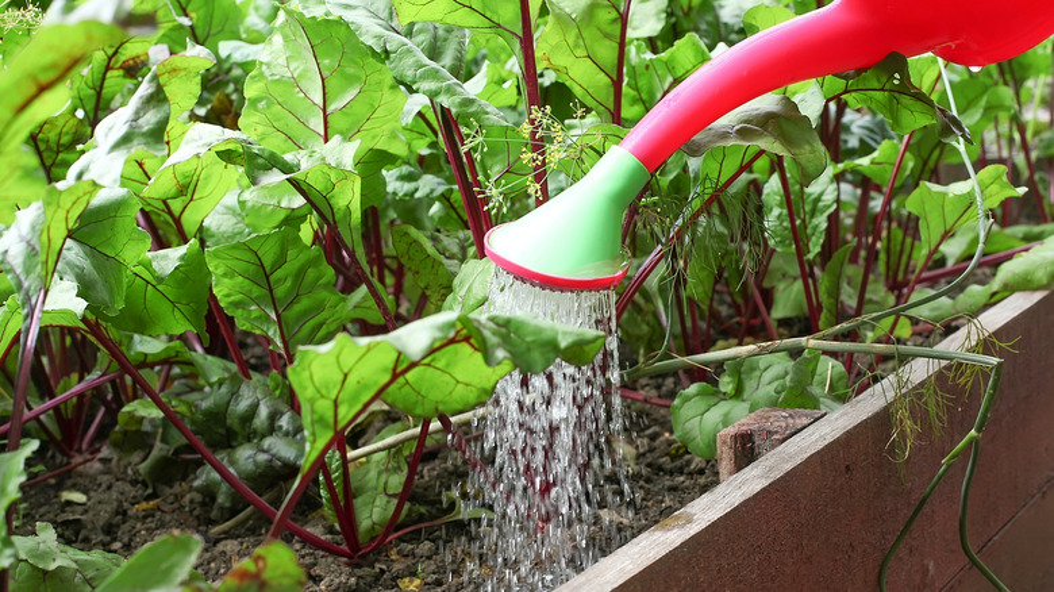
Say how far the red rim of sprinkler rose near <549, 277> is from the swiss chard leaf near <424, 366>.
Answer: approximately 109 millimetres
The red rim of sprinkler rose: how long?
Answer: approximately 79 millimetres
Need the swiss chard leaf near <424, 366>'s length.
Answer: approximately 160 millimetres
